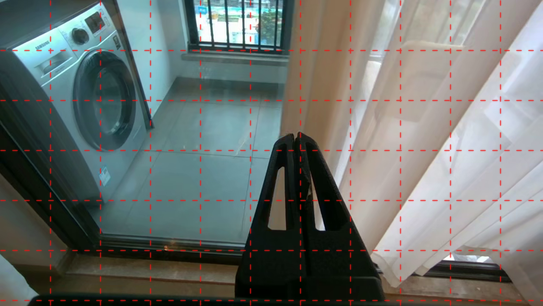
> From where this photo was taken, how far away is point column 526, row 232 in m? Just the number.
1.066
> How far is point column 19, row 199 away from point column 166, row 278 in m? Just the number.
0.543
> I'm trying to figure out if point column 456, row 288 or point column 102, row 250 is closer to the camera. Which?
point column 102, row 250
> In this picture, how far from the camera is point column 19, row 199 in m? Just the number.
0.725
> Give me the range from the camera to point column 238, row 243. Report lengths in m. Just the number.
1.126
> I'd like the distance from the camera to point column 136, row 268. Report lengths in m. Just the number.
1.042
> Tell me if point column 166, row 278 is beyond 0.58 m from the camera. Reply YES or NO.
YES
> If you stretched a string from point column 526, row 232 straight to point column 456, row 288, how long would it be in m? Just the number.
0.382
